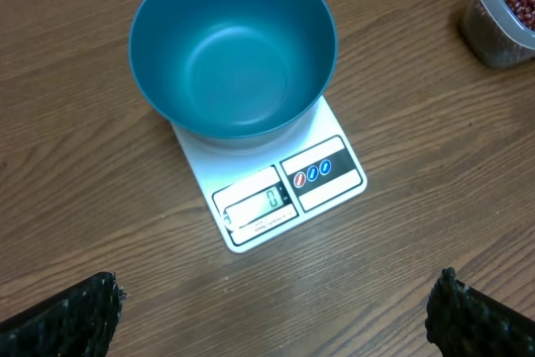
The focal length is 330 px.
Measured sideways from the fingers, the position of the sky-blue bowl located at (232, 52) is 4.7 centimetres to the left.
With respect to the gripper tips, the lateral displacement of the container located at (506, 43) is 23.5 centimetres to the right.
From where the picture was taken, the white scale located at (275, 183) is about 31.9 centimetres away.
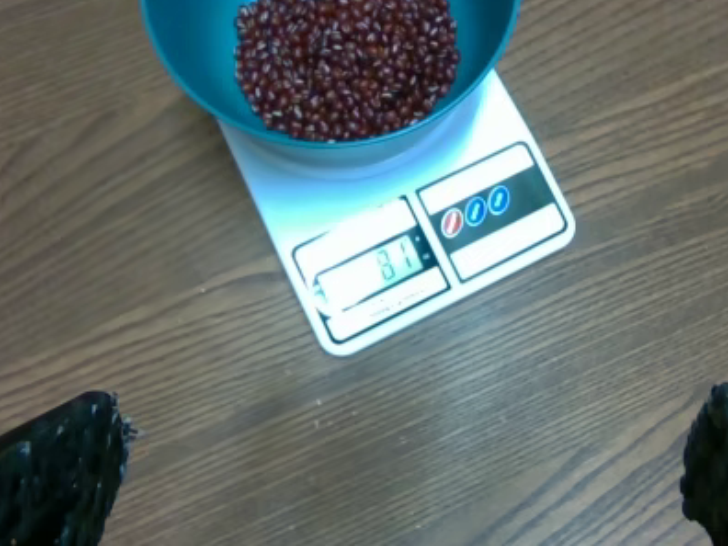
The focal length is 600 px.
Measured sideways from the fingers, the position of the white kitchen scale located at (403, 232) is 0.6 centimetres to the left.
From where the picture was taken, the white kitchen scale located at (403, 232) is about 31.8 centimetres away.
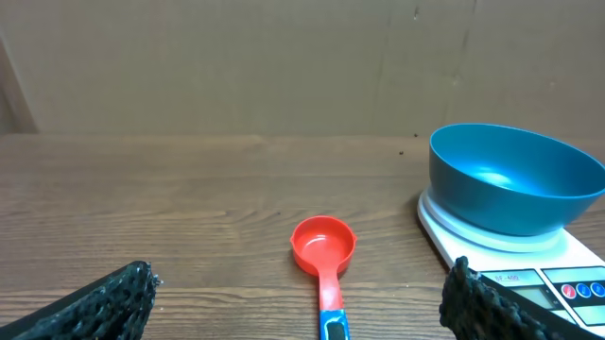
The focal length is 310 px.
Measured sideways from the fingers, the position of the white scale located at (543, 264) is 23.5 centimetres to the right.
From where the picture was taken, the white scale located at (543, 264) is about 29.8 centimetres away.
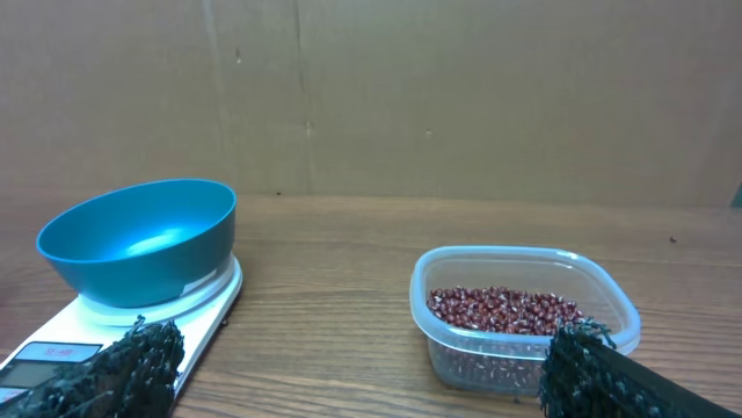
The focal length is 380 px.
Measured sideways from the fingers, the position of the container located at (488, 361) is 8.1 centimetres to the right.
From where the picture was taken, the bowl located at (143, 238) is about 42.2 centimetres away.
